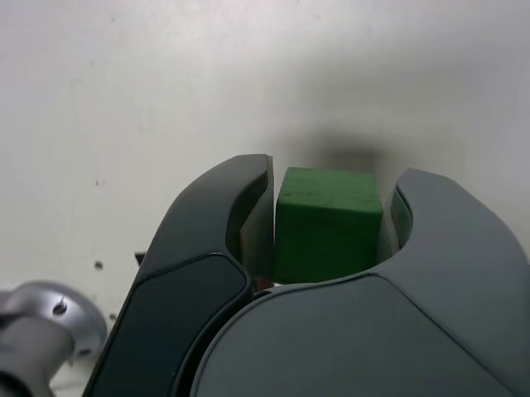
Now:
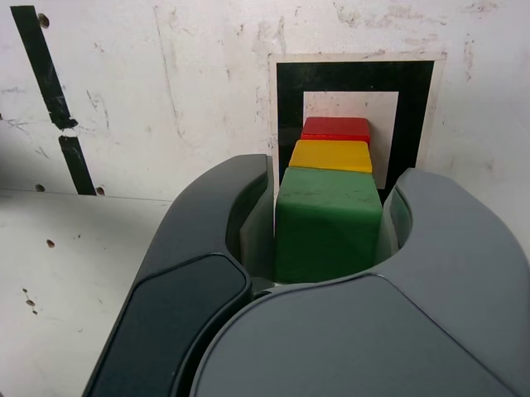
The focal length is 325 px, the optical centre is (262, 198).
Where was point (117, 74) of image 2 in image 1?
hidden
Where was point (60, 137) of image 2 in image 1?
hidden
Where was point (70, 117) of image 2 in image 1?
hidden
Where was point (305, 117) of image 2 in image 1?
hidden
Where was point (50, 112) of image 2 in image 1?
hidden
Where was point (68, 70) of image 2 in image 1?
hidden
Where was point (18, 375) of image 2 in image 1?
out of view
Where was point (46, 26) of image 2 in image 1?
hidden
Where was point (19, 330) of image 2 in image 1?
out of view
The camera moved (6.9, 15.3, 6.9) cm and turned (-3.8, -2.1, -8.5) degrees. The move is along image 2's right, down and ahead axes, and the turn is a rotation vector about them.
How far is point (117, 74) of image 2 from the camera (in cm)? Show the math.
Same point in image 1: hidden, so can't triangulate
Depth ≈ 23.8 cm
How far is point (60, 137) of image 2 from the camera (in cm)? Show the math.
Same point in image 1: hidden, so can't triangulate
Depth ≈ 27.4 cm
